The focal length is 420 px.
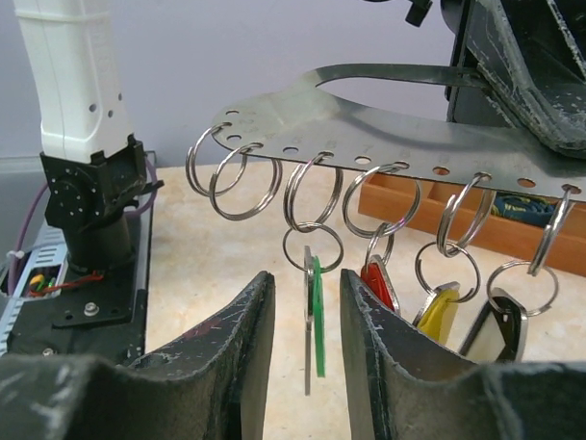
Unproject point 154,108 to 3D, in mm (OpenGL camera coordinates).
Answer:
(-228, 185, -705)

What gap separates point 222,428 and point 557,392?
0.047 metres

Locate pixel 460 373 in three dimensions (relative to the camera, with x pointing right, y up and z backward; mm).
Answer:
(27, -25, -65)

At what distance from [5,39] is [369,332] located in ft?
2.372

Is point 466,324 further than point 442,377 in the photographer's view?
Yes

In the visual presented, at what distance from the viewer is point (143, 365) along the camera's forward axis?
0.073 metres

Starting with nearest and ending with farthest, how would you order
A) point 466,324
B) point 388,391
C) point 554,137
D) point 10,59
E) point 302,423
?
1. point 388,391
2. point 554,137
3. point 302,423
4. point 466,324
5. point 10,59

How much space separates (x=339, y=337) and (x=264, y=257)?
14.9cm

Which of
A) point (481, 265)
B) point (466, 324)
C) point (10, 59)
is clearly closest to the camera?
point (466, 324)

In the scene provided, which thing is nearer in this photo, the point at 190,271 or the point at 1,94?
the point at 190,271

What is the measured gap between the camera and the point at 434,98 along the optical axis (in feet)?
2.611

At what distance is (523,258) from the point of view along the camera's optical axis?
52.1cm

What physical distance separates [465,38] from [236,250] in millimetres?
401

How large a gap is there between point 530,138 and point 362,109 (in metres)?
0.050

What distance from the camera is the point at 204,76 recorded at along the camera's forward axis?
69.4 centimetres

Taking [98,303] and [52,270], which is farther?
[52,270]

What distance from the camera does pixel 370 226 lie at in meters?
0.578

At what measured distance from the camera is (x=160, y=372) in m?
0.067

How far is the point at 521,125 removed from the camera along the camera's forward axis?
122 mm

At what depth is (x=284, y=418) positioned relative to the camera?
336 millimetres

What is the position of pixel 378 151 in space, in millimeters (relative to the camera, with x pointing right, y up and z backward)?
(23, 18, -111)

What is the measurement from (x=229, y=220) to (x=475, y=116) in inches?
17.98

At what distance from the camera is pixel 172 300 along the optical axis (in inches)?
17.60
